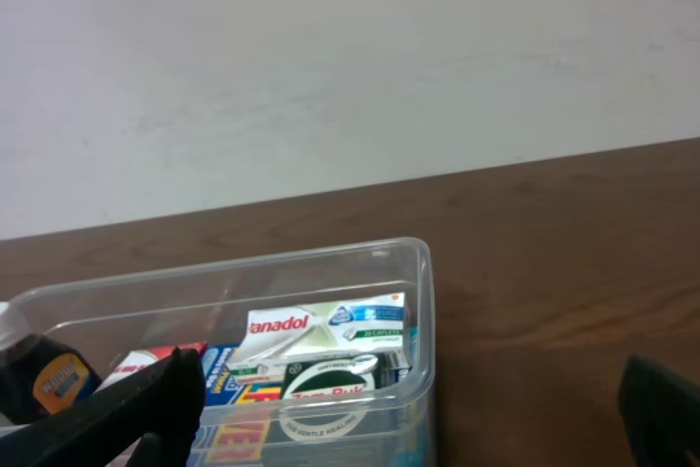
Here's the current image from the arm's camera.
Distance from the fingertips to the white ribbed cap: 35.7 cm.
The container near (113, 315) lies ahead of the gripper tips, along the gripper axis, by 20.7 cm.
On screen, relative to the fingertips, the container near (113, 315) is higher.
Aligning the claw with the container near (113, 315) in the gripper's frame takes 24.4 cm left and 13.2 cm down.
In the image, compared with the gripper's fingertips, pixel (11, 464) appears lower.
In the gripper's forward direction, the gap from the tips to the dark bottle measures 16.4 cm.
